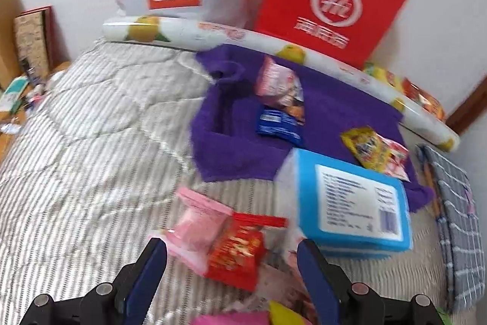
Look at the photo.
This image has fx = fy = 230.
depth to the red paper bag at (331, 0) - 10.8in.
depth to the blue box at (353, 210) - 7.7in.
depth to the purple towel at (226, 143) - 8.8in.
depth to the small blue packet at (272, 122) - 11.1in.
